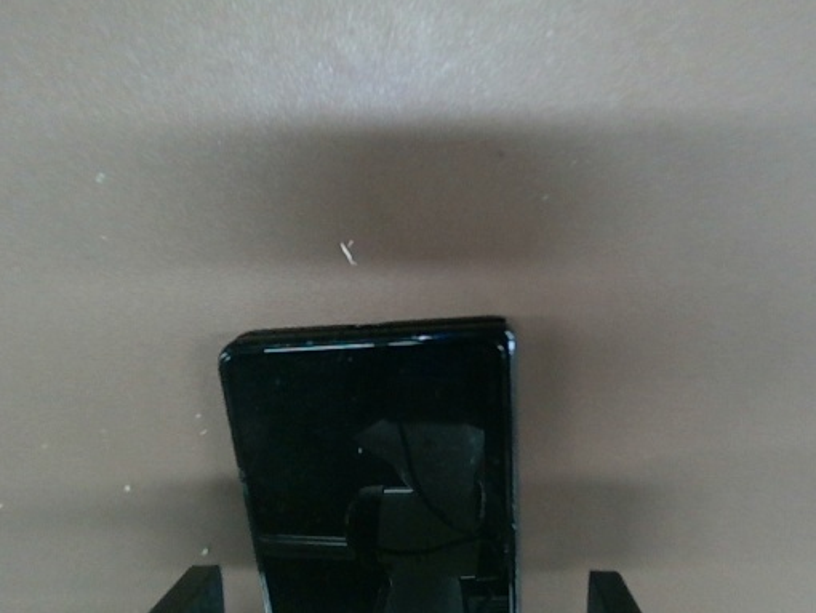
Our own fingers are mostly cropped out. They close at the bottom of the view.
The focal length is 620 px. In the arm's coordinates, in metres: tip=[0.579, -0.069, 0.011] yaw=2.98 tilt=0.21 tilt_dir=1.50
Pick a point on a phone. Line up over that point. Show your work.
Phone: pixel (376, 516)
Going straight down, the gripper lands at: (411, 584)
Offset right in the picture ~ -0.008 m
Offset up in the picture ~ 0.021 m
Picture right, in the arm's axes = (cos(yaw), sin(yaw)) = (cos(2.98), sin(2.98)) = (-0.987, 0.161)
Picture up, in the arm's axes = (-sin(yaw), cos(yaw)) = (-0.161, -0.987)
Move = offset right * picture right + offset up * picture up = -0.008 * (-0.987, 0.161) + 0.021 * (-0.161, -0.987) = (0.005, -0.022) m
New position = tip + move = (0.579, -0.069) + (0.005, -0.022) = (0.584, -0.091) m
Distance to move = sqrt(0.005**2 + (-0.022)**2) = 0.023 m
Lined up to begin with (within 0.02 m)? 0.023 >= 0.02, so no
